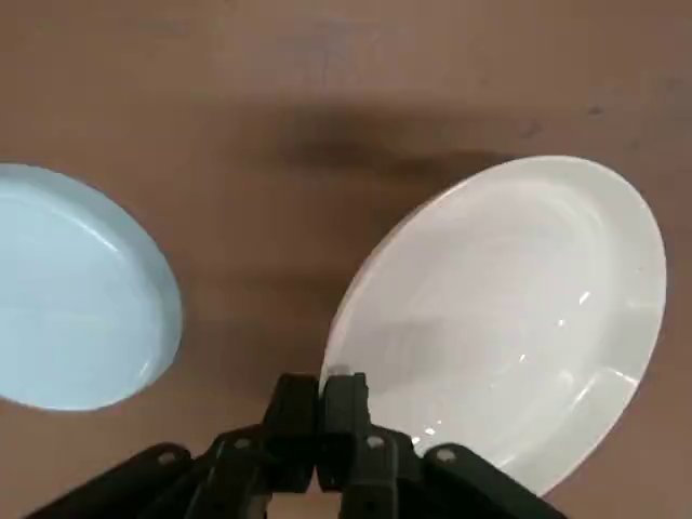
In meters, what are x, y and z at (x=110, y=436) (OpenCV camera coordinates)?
(-0.193, 0.140, 0.336)

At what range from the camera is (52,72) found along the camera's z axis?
228 millimetres

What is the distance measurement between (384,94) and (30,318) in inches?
10.04

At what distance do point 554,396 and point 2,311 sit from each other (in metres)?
0.32

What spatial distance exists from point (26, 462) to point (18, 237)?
235 millimetres

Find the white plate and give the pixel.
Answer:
(509, 314)

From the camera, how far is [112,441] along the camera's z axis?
0.34m

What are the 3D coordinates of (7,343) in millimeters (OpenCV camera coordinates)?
(-224, 52, 272)

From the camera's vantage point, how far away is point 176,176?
0.25m

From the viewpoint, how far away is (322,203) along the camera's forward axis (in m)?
0.25

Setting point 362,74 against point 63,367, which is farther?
point 63,367

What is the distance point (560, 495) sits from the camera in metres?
0.35

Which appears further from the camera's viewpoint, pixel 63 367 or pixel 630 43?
pixel 63 367

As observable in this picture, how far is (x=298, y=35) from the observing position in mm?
217

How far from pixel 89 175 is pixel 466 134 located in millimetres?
224

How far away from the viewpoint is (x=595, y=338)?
0.20 meters

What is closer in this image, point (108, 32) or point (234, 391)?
point (108, 32)

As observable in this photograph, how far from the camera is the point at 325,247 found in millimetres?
264
